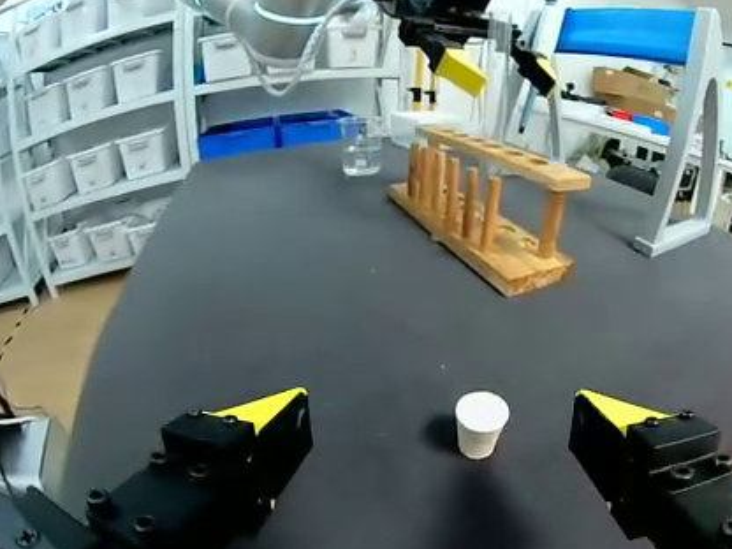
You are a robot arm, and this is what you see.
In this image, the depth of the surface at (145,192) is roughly 195.2 cm.
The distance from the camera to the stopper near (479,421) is 13.0 cm.
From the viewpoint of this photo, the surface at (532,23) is 40.7 cm away.
